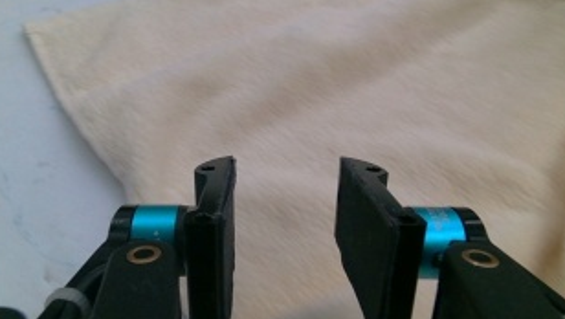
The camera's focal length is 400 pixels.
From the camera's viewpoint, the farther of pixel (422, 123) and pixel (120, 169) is pixel (422, 123).
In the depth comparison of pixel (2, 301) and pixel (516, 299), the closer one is pixel (516, 299).
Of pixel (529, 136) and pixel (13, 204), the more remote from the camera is pixel (529, 136).
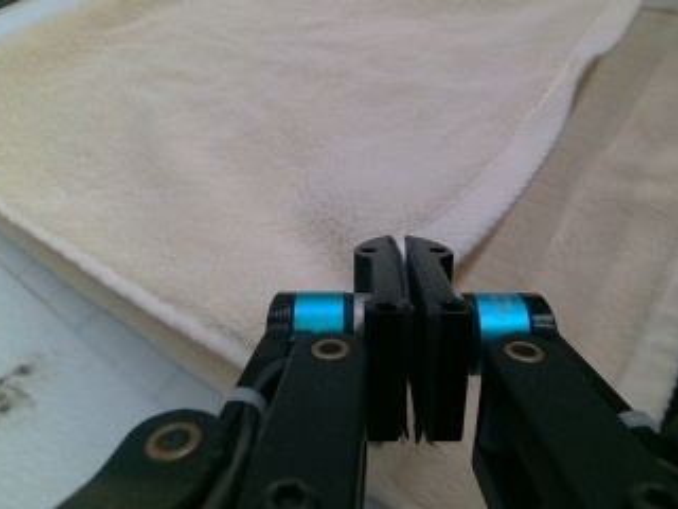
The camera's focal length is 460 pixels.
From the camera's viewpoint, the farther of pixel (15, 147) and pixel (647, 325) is pixel (15, 147).
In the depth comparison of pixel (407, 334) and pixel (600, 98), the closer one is pixel (407, 334).
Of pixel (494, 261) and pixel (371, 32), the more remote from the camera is pixel (371, 32).
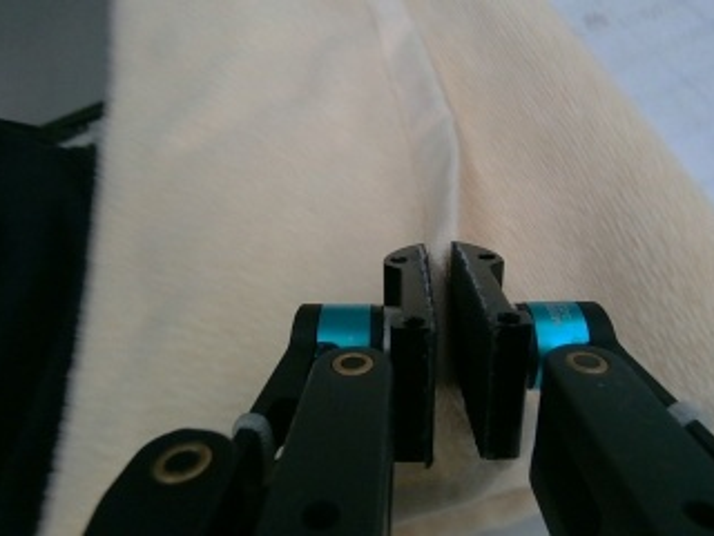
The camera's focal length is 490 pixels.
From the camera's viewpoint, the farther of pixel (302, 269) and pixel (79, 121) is pixel (79, 121).
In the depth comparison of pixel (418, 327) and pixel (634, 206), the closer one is pixel (418, 327).
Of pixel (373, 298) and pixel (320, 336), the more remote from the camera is pixel (373, 298).
